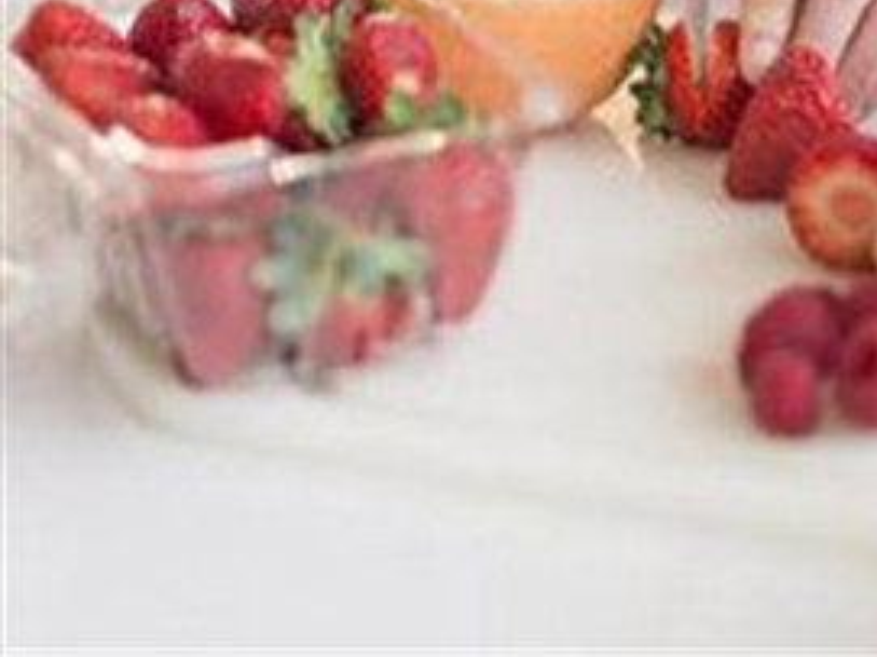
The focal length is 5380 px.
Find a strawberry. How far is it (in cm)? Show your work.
Position in the image: (266, 89)
Edges: (173, 69), (344, 101)
Size in pixels = sqrt((344 - 173)**2 + (101 - 69)**2) = 174 px
Actual size ~ 4.8 cm
Distance from the camera = focal length * actual size / size in pixels = 5380 * 4.8 / 174 = 148.4 cm
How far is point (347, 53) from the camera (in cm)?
150.0
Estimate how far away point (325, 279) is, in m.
1.43
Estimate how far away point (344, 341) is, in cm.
146.0
